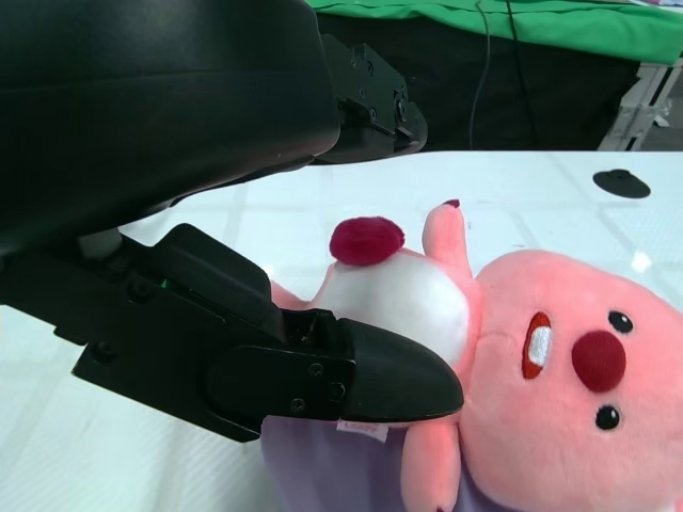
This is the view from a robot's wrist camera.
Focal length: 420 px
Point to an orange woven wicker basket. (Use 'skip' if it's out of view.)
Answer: skip
From the camera, how far is the doll @ 555,352? Roughly is fine. Reply in plain English. (Use 'skip' if it's out of view.)
Answer: About 0.18 m.
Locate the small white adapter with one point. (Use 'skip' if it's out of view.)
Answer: skip
farther from camera: the surface at 370,331 or the surface at 162,287? Reply in plain English.
Answer: I think the surface at 370,331.
